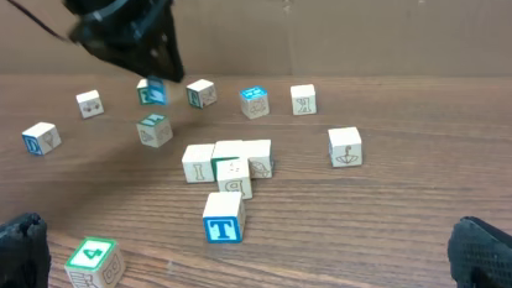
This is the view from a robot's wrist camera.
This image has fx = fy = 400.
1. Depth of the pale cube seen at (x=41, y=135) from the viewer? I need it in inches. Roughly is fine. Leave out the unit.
20
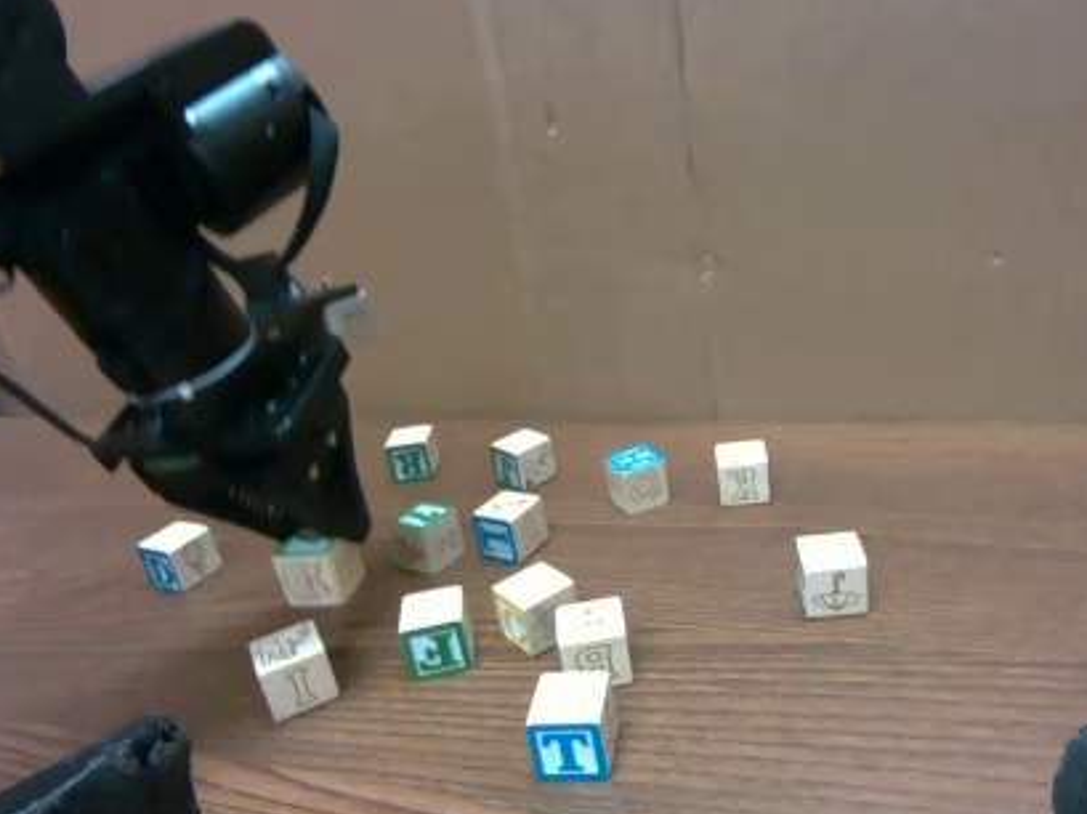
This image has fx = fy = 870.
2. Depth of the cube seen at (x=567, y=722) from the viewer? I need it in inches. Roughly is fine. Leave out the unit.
13
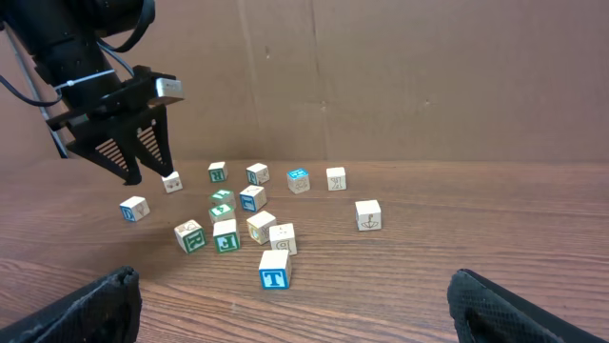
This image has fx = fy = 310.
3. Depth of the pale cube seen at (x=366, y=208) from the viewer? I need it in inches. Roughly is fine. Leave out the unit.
16
